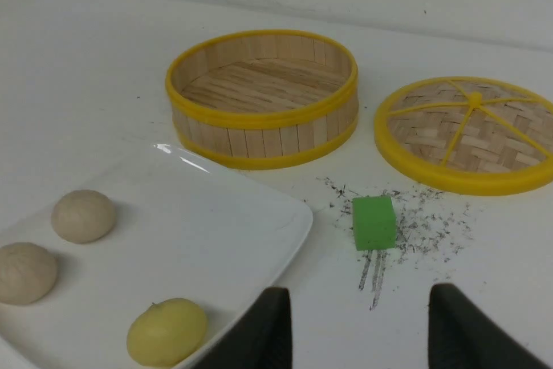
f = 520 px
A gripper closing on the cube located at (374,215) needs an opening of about 3.7 cm.
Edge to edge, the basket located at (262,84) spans 20.1 cm.
